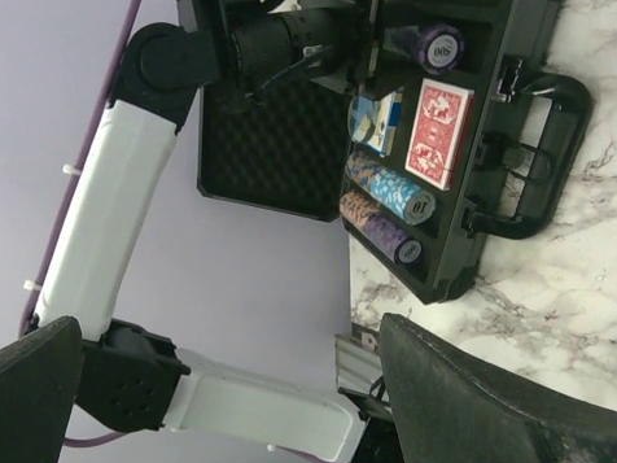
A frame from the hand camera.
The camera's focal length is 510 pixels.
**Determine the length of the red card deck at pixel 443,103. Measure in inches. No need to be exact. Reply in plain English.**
The object referred to as the red card deck at pixel 443,103 is roughly 3 inches long.

